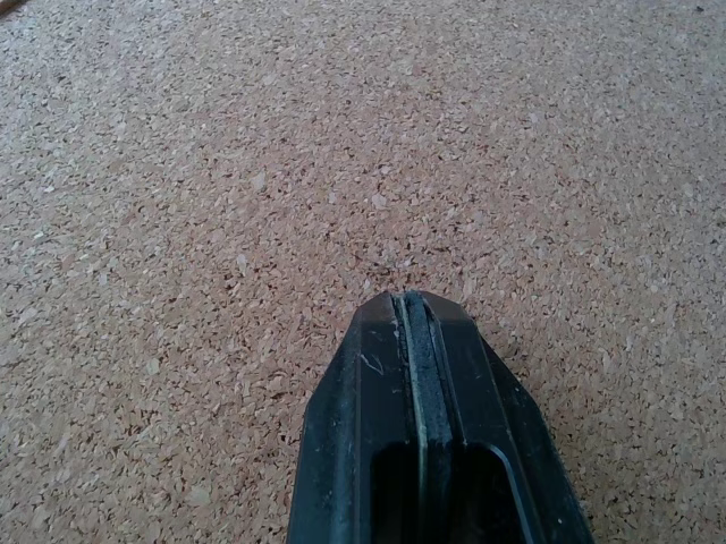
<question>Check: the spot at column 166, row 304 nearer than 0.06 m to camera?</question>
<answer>no</answer>
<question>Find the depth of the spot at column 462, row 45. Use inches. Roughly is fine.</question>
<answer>It's 6 in away.</answer>
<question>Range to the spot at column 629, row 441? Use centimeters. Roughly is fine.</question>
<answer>Roughly 10 cm.</answer>
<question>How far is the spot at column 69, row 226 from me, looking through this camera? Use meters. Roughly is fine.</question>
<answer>About 0.11 m.</answer>
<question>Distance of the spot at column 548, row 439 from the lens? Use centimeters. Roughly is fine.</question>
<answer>It's roughly 6 cm from the lens.</answer>
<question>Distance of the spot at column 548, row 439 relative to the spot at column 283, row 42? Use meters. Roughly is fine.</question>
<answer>Around 0.14 m.</answer>
